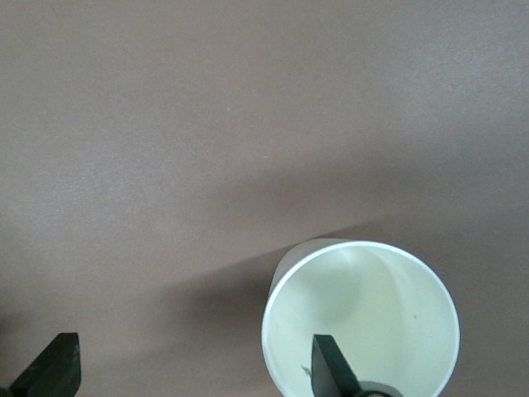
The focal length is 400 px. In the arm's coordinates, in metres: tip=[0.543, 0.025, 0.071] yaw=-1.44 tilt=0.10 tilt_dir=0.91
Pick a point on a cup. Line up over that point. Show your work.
Cup: pixel (380, 310)
Where the gripper would land: (212, 306)
Error right in the image ≈ 0.092 m
Error up in the image ≈ 0.004 m
Image right, in the arm's axes = (cos(yaw), sin(yaw)) = (cos(-1.44), sin(-1.44)) = (0.130, -0.991)
Image up, in the arm's axes = (-sin(yaw), cos(yaw)) = (0.991, 0.130)
Move = error right × image right + error up × image up = 0.092 × (0.130, -0.991) + 0.004 × (0.991, 0.130) = (0.016, -0.091) m
New position = tip + move = (0.543, 0.025) + (0.016, -0.091) = (0.559, -0.066) m
Distance to move = √(0.016² + (-0.091)²) = 0.092 m
Lined up before moving (within 0.02 m)? 0.092 ≥ 0.02, so no
